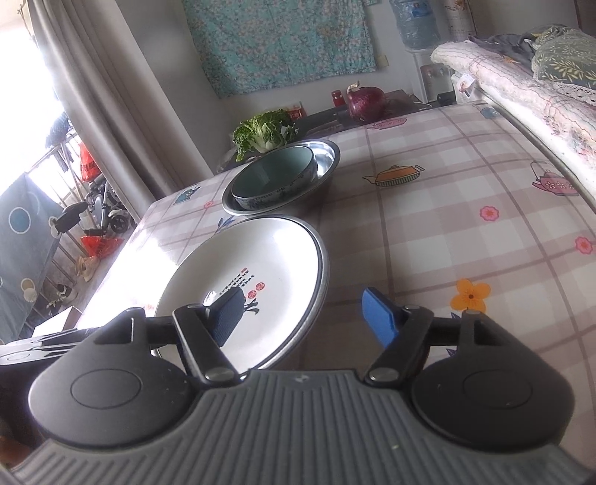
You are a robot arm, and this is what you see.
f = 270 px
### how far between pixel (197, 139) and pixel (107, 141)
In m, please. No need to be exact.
0.6

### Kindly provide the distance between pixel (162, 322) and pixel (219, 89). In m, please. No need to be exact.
2.2

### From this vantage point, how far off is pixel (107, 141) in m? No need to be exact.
1.3

